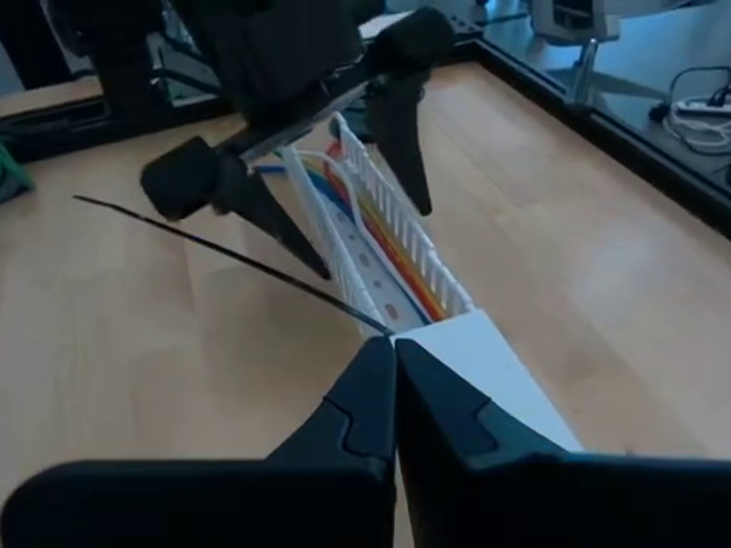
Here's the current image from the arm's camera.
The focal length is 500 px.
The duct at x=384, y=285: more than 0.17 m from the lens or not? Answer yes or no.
Yes.

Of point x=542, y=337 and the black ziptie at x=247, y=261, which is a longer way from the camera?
The black ziptie at x=247, y=261.

